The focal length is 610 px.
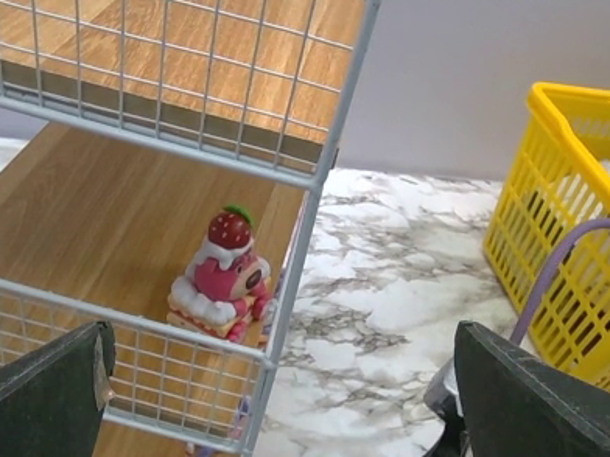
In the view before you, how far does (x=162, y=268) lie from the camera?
1.183 ft

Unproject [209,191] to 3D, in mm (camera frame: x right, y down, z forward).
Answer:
(-65, -25, 420)

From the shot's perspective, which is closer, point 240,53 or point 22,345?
point 240,53

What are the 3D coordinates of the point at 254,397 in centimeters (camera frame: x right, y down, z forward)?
(-2.3, 7.6, 27.1)

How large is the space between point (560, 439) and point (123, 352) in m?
0.257

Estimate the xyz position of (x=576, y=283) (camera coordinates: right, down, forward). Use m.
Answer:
(0.294, 0.060, 0.654)

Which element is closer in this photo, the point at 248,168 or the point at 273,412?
the point at 248,168

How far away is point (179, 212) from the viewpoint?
398 mm

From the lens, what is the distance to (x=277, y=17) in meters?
0.253

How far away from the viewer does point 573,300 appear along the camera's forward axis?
0.658 metres

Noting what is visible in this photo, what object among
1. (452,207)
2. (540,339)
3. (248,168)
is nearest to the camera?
(248,168)

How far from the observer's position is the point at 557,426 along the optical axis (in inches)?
3.43

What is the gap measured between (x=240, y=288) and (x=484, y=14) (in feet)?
2.118

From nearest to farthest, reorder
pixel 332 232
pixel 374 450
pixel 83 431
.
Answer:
pixel 83 431 < pixel 374 450 < pixel 332 232

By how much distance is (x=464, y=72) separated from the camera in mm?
861

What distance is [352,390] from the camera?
62.9 centimetres

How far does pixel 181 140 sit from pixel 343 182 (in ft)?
2.345

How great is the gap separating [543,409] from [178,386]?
0.241 metres

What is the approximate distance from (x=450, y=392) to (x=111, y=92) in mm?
282

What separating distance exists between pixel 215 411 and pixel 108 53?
7.01 inches

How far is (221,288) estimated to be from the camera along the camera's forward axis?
12.03 inches

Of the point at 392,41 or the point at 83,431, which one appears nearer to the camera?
the point at 83,431

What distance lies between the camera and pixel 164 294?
0.345 meters
